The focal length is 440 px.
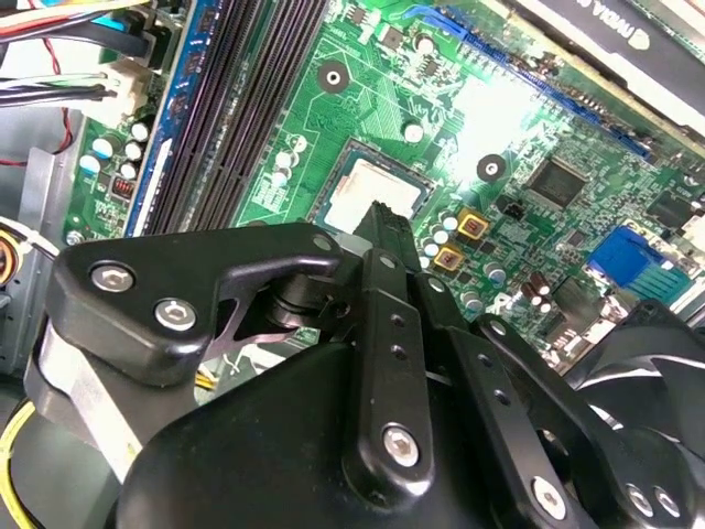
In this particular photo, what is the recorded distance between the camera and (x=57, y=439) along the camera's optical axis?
239 millimetres

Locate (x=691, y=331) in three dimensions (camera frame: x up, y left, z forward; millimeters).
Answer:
(-23, -109, 139)

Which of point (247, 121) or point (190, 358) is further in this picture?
point (247, 121)

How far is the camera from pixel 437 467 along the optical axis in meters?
0.070

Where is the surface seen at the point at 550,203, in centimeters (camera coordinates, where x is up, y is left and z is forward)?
(2.5, -8.8, 19.1)

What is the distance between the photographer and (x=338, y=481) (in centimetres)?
6.0

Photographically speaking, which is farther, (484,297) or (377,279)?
(484,297)

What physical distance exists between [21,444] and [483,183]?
269 mm

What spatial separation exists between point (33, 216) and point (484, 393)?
8.47 inches

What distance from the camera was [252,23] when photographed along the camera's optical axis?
15.2cm

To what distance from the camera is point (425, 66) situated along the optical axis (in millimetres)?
165

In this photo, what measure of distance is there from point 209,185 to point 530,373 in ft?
0.469

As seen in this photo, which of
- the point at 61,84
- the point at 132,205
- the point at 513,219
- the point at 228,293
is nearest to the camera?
the point at 228,293

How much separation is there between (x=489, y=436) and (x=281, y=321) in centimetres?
5.6

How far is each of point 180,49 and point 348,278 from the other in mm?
88

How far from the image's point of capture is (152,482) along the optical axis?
0.050m

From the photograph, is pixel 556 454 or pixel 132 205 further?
pixel 132 205

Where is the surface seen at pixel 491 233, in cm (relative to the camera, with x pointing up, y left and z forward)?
(1.3, -6.5, 20.0)

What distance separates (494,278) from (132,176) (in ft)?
0.531

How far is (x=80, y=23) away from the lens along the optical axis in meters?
0.120

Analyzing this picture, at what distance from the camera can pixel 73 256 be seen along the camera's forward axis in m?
0.069

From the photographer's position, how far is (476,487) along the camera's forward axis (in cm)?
7.0

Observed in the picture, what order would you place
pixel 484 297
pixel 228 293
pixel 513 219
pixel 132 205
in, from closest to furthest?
pixel 228 293, pixel 132 205, pixel 513 219, pixel 484 297
